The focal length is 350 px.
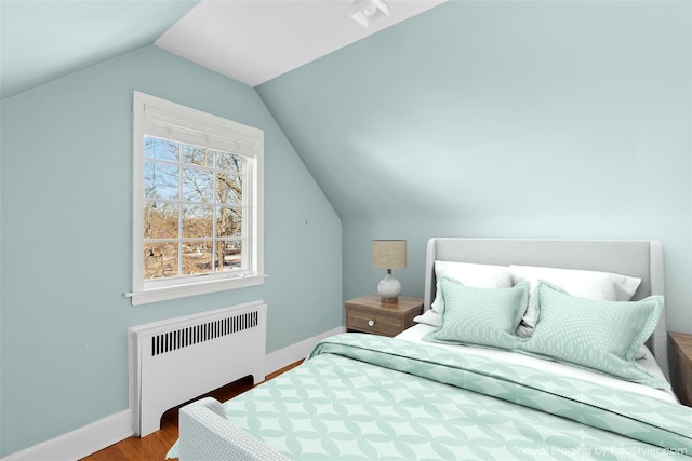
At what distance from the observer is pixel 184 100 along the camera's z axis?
2.39m

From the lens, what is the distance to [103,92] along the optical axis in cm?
200

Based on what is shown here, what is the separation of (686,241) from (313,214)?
269 cm

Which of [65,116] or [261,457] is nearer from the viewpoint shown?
[261,457]

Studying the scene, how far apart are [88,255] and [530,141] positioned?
8.92 feet

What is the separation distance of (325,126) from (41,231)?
1.95 meters

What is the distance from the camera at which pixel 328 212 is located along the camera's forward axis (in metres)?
3.59

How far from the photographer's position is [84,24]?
126cm

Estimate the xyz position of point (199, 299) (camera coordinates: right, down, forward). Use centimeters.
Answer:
(-103, 49, 246)

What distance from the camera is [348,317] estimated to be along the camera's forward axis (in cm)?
291

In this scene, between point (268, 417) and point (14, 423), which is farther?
point (14, 423)

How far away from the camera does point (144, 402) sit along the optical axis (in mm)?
2080

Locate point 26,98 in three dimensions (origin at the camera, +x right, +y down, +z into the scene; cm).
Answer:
(-158, -65, 173)

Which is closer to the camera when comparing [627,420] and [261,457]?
[261,457]

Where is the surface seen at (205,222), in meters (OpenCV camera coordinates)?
(-1.06, -0.06, 2.63)

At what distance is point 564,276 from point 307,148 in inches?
86.9

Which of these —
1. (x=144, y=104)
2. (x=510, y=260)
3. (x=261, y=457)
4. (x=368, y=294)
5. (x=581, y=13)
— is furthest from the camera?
(x=368, y=294)

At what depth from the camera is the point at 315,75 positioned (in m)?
2.51

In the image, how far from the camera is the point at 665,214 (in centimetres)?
208

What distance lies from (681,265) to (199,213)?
3.13 metres

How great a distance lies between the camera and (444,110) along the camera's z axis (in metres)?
2.28

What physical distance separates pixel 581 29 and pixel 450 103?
2.42 ft

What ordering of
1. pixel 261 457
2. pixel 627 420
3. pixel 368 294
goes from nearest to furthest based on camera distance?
pixel 261 457 → pixel 627 420 → pixel 368 294
